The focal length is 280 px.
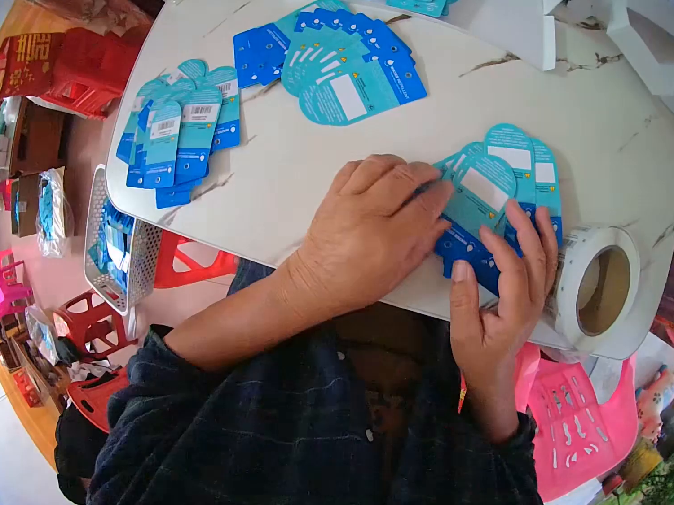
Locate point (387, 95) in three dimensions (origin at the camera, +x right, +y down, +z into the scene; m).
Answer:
(0.043, -0.132, 0.203)

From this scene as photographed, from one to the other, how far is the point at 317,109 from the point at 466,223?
0.513 feet

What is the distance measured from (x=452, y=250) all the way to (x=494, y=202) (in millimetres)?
55

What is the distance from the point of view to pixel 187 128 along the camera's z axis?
8.79 inches

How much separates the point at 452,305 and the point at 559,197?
137 millimetres

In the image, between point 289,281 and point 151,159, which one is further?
point 151,159

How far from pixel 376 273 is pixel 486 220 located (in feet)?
0.348

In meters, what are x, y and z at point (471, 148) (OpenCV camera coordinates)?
(0.113, -0.087, 0.200)

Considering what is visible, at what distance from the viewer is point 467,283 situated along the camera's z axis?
7.20 inches

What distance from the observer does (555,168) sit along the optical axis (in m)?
0.175

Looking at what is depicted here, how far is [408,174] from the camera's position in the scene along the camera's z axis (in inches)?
6.75

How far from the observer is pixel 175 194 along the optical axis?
240 millimetres

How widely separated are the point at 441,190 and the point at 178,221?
24.8cm

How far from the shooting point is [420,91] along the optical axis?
0.199 meters

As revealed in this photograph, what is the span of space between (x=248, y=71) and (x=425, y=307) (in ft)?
0.890

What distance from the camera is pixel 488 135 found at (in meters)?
0.195

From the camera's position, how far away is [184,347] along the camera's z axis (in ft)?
0.731

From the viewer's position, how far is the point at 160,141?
0.739 feet

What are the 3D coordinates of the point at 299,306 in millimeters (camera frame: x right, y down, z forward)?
(-27, 39, 197)
